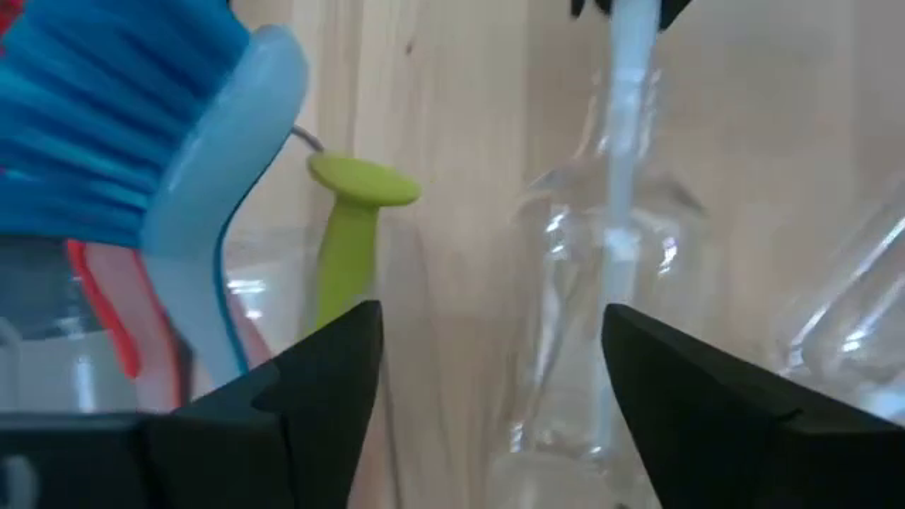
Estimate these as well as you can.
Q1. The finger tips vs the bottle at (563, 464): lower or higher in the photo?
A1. higher

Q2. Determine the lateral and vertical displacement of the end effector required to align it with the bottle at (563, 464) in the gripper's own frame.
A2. right by 38 millimetres, down by 101 millimetres

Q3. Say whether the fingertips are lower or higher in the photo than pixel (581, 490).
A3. higher

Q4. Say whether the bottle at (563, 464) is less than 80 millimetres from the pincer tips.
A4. no

